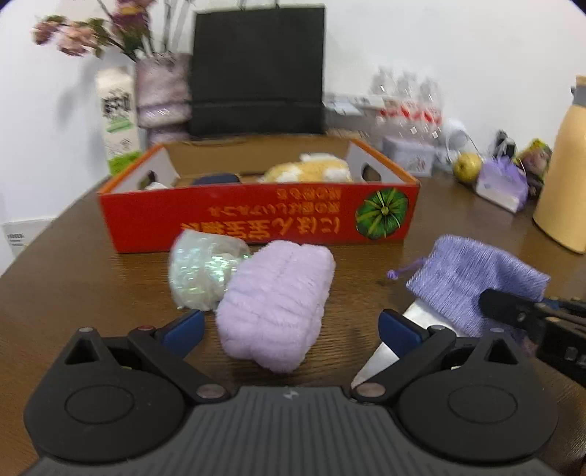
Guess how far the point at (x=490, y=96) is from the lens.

Maybe 52.3 centimetres.

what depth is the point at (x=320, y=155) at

I'd estimate 34.8 centimetres.

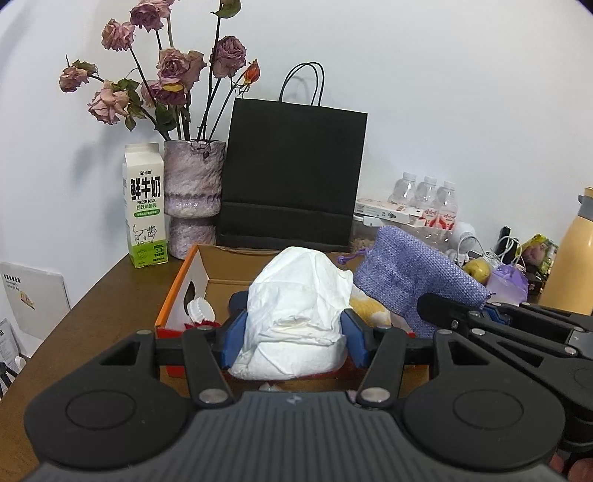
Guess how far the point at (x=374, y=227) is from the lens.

Maybe 54.8 centimetres.

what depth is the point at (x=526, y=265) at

I'd estimate 65.3 centimetres.

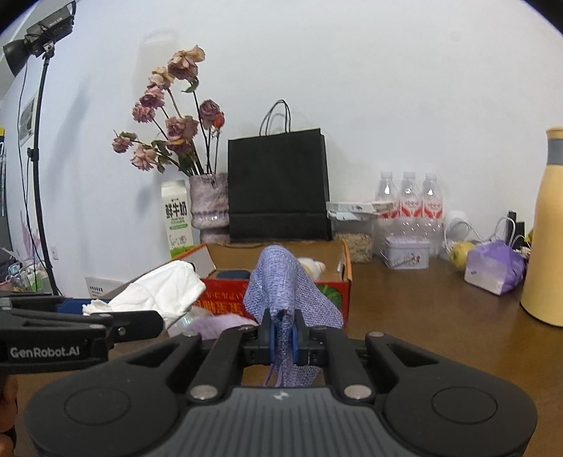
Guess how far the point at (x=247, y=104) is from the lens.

Maybe 68.0 centimetres.

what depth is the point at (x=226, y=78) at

I'd estimate 66.9 centimetres.

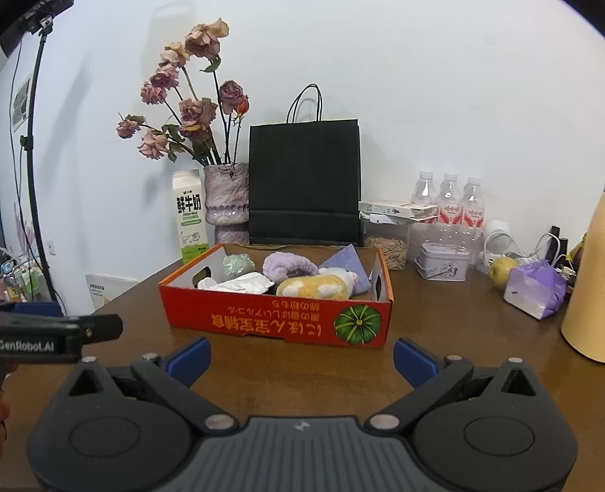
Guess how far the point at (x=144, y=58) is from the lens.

Maybe 63.7 centimetres.

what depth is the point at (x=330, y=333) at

I'd estimate 34.9 centimetres.

